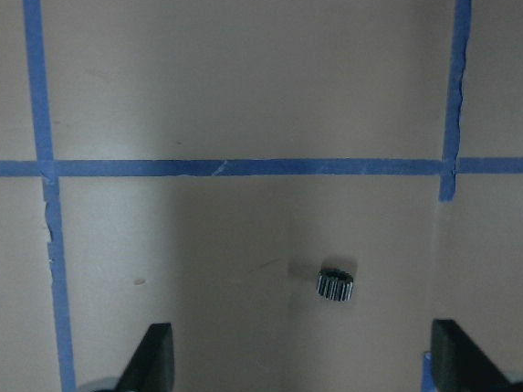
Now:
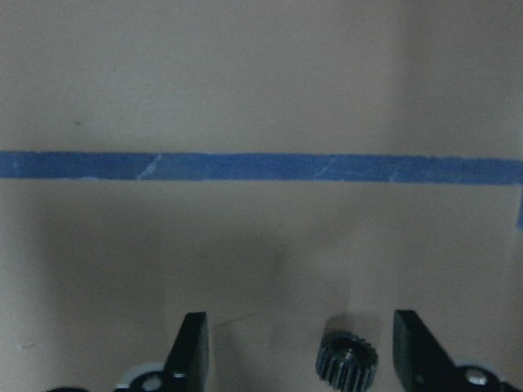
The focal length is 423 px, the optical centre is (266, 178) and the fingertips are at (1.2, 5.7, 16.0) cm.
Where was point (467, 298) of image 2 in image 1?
[409, 246]
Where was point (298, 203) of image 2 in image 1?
[307, 188]
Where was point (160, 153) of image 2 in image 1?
[226, 159]
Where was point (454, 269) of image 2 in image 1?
[400, 227]
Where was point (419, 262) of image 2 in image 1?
[378, 223]
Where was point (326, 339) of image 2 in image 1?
[322, 271]
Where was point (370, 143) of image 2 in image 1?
[349, 152]
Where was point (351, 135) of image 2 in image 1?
[338, 147]
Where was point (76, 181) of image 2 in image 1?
[176, 177]
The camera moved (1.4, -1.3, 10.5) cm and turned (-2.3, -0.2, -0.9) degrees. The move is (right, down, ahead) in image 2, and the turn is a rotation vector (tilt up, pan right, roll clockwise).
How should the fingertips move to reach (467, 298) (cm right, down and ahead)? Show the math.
Match in image 1: (409, 246)
Lens distortion: small
Corrected for the turn = (409, 246) rotated by (2.3, 0.2, 0.9) degrees = (409, 231)
Disparity in y = 231 − 298 = -67 px
Pixels from centre = 231 − 178 = 53 px
Depth = (focal length × move down − pixels from centre × move ahead) / disparity = (423 × (-1.3) − 53 × 10.5) / (-67) = (-549.9 − 556.5) / (-67) = -1106.4 / (-67) = 16.5 cm
Right of the camera = (x − centre x) × depth / focal length = (467 − 266) × 16.5 / 423 = 7.8 cm
Down from the camera = (y − centre y) × depth / focal length = (298 − 178) × 16.5 / 423 = 4.7 cm
Offset = (right, down, depth) − fingertips = (7.8, 4.7, 16.5) − (1.2, 5.7, 16.0) = (6.6, -1.0, 0.5) cm
Between the fingers? no
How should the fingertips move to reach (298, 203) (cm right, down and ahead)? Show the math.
Match in image 1: (307, 188)
Lens distortion: small
Corrected for the turn = (307, 188) rotated by (2.3, 0.2, 0.9) degrees = (308, 172)
Disparity in y = 172 − 203 = -31 px
Pixels from centre = 172 − 178 = -6 px
Depth = (focal length × move down − pixels from centre × move ahead) / disparity = (423 × (-1.3) − (-6) × 10.5) / (-31) = (-549.9 − (-63)) / (-31) = -486.9 / (-31) = 15.7 cm
Right of the camera = (x − centre x) × depth / focal length = (298 − 266) × 15.7 / 423 = 1.2 cm
Down from the camera = (y − centre y) × depth / focal length = (203 − 178) × 15.7 / 423 = 0.9 cm
Offset = (right, down, depth) − fingertips = (1.2, 0.9, 15.7) − (1.2, 5.7, 16.0) = (0.0, -4.8, -0.3) cm
Between the fingers? no
